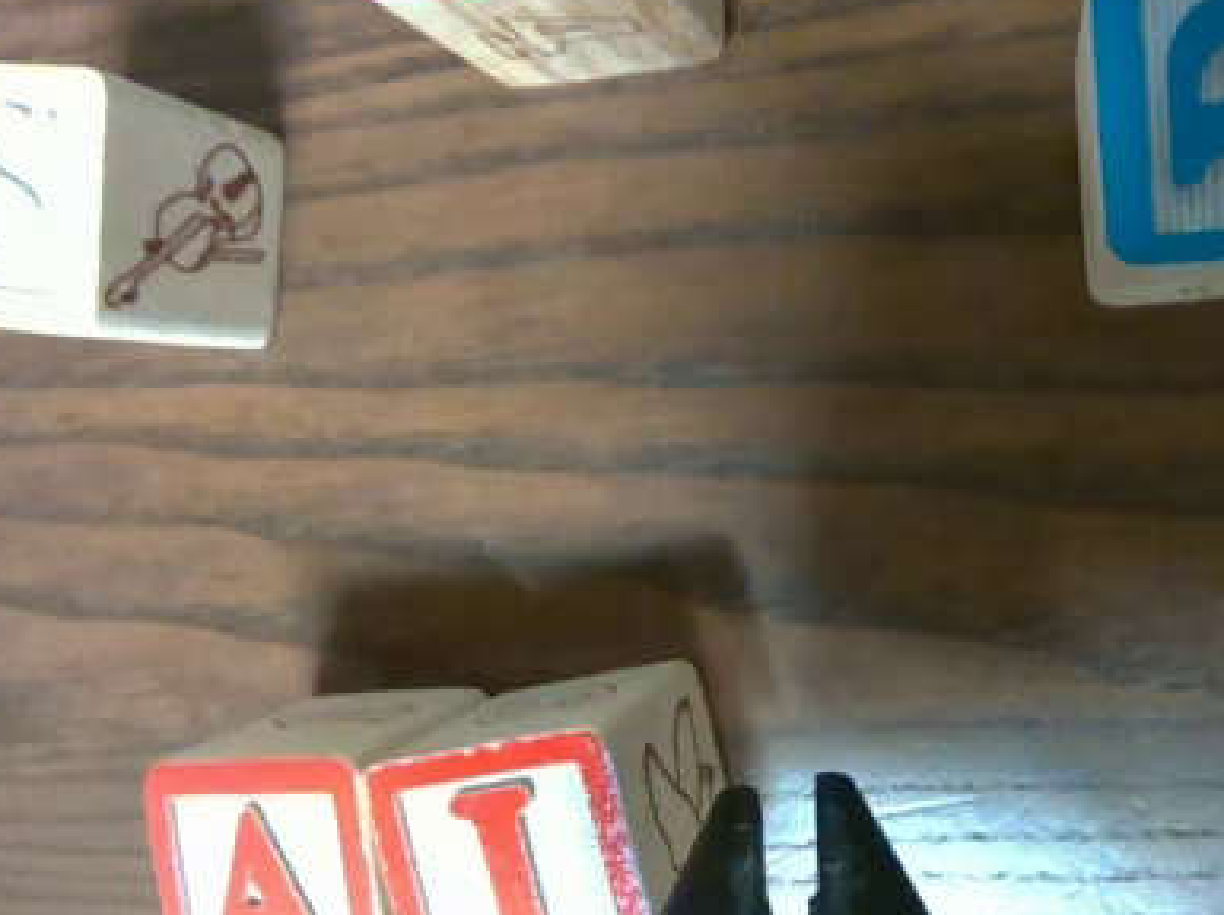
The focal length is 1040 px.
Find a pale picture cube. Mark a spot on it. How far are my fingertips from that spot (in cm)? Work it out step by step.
Where the fingertips would meet: pixel (757, 875), depth ≈ 9.5 cm
Pale picture cube: pixel (87, 195), depth ≈ 11.5 cm
Forward = object depth - fingertip depth = 11.5 - 9.5 = 2.0 cm
Right of the fingertips ≈ -7.6 cm
Down from the fingertips ≈ -6.9 cm
Straight-line distance = √(forward² + right² + down²) = √(2.0² + (-7.6)² + (-6.9)²) = 10.5 cm
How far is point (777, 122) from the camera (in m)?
0.125
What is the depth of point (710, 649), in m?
0.132
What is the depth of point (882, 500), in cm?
12.5
